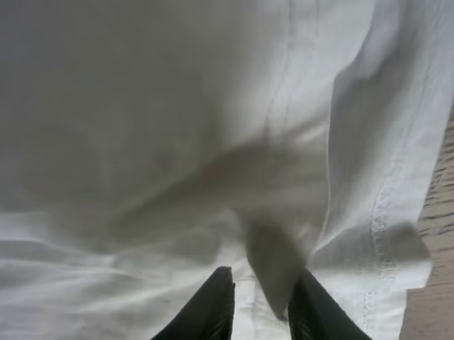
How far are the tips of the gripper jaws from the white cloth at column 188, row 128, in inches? 2.1
